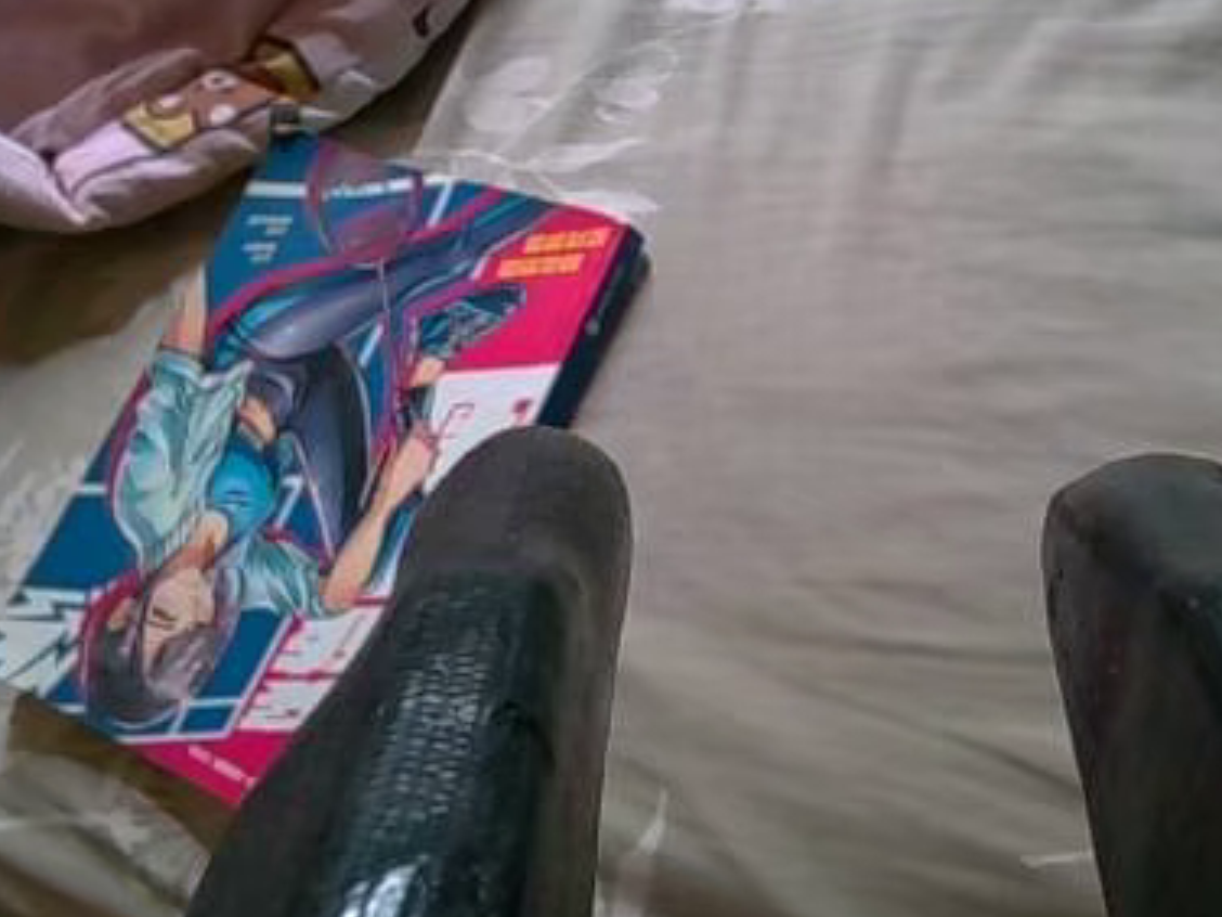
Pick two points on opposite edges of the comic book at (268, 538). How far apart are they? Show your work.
Real size ≈ 20.3 cm
Endpoints: (144, 754), (475, 183)
Apparent size = √((475 − 144)² + (754 − 183)²) = 660 px
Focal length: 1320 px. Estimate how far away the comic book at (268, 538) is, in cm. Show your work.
Distance = focal length × real size / apparent size = 1320 × 20.3 / 660 = 40.6 cm
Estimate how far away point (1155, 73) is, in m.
0.39
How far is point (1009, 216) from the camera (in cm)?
38.3
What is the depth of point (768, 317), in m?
0.39
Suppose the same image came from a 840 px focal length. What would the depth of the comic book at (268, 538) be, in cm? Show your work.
Distance = focal length × real size / apparent size = 840 × 20.3 / 660 = 25.8 cm
